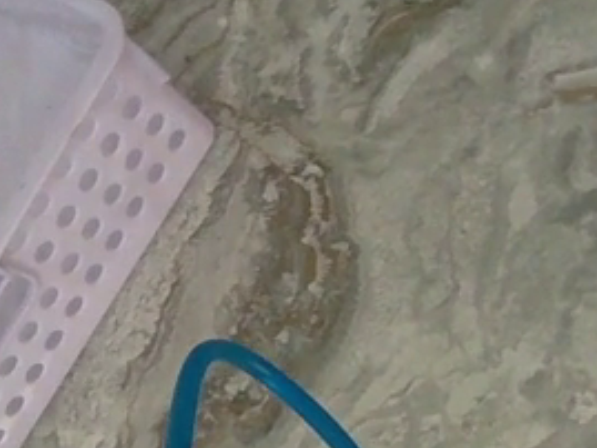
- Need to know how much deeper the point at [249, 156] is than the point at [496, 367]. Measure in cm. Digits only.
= 6.6
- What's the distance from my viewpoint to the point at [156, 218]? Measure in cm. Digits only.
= 33.6
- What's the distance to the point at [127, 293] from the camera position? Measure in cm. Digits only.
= 34.1
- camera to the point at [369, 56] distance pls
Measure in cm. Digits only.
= 32.9
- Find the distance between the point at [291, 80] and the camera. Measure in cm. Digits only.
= 34.1
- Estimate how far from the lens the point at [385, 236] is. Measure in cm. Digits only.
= 30.2
